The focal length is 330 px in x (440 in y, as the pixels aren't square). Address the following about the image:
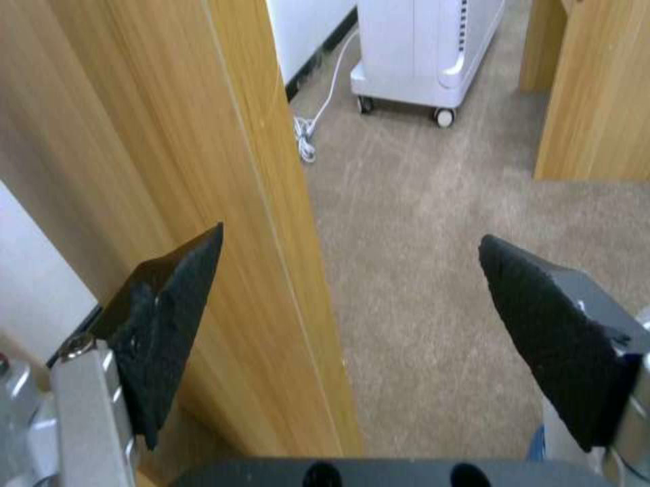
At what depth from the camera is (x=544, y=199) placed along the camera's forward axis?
0.69 m

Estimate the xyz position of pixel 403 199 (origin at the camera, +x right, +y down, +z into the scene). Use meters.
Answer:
(0.186, -0.077, 0.786)

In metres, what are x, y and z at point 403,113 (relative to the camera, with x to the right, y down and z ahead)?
(0.235, -0.290, 0.990)

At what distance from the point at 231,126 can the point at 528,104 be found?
3.291 ft

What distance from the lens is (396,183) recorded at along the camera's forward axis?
32.39 inches

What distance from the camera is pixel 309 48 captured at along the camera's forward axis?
124.1cm

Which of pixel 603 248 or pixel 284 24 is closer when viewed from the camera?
pixel 603 248

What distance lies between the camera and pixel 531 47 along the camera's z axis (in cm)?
88.2

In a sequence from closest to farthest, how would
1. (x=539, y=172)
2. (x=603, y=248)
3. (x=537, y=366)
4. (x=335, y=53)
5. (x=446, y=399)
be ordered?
(x=537, y=366), (x=446, y=399), (x=603, y=248), (x=539, y=172), (x=335, y=53)

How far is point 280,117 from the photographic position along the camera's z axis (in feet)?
0.41

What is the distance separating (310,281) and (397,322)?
0.48 meters

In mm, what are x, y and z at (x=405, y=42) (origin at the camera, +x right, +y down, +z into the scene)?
(204, -385, 844)

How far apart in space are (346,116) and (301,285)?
950mm

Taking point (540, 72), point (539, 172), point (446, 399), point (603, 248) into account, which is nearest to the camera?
point (446, 399)

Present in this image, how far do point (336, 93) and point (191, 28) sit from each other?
3.629 feet

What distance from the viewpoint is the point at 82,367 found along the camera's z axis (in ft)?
0.22

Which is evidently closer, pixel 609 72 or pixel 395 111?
pixel 609 72

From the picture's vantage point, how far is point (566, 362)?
0.09 metres

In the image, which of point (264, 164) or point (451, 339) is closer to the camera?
point (264, 164)

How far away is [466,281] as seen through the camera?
24.69 inches

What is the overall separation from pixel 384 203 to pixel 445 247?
6.77 inches

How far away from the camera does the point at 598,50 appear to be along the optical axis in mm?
567

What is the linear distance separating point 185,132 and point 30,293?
2.430 feet
